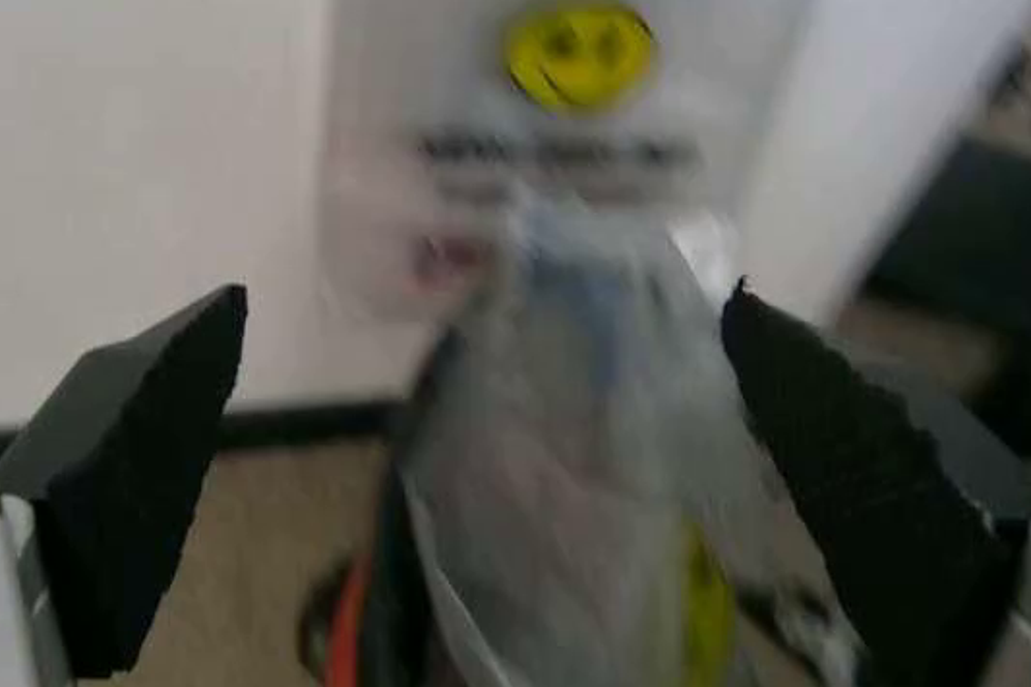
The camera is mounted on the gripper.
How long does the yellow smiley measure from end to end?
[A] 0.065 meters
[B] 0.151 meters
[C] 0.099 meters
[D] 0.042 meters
C
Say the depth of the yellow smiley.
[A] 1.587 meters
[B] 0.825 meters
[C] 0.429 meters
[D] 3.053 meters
C
